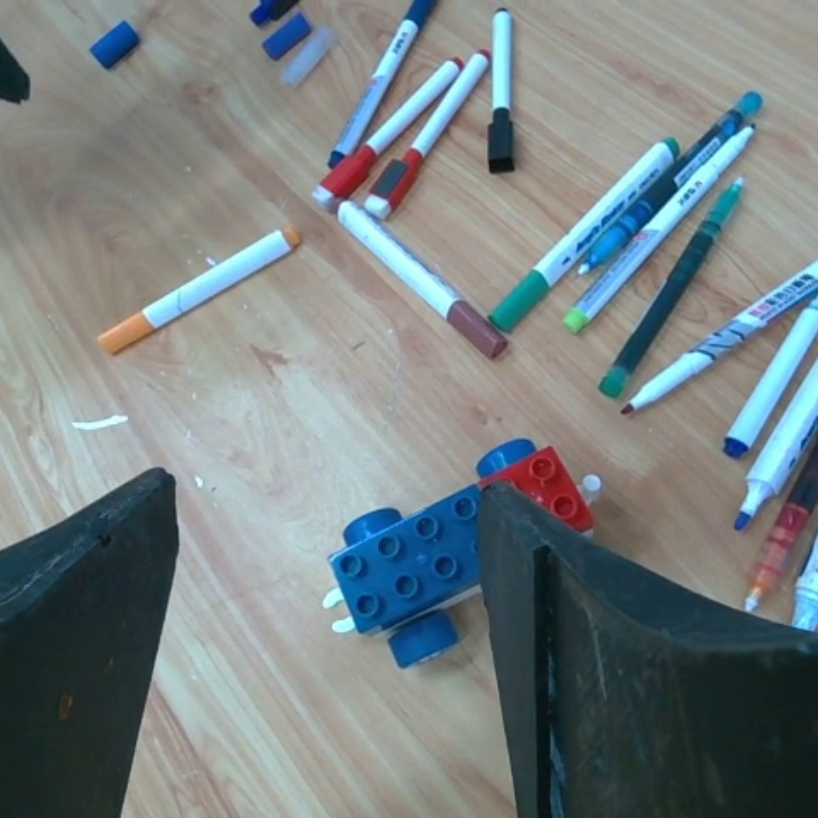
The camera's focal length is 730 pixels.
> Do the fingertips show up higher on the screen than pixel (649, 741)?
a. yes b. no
a
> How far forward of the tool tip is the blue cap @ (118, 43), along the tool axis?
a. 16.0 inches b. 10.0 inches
a
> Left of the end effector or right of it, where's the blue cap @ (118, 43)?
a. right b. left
b
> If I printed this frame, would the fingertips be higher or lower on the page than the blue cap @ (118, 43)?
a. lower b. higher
a
